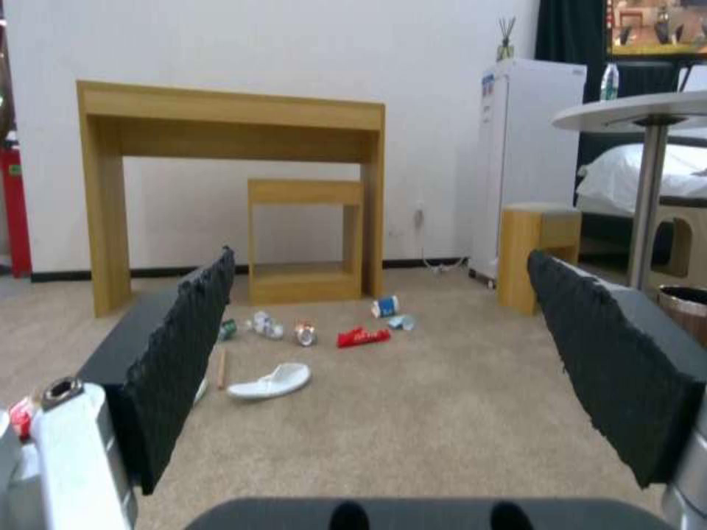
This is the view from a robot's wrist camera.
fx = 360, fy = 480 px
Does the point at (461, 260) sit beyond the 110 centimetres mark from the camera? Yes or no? Yes.
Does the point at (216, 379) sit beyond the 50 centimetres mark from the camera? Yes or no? Yes.
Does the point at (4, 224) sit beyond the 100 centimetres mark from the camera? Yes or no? Yes.
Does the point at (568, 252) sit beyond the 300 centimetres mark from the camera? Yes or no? No.
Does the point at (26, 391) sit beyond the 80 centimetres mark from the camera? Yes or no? Yes.
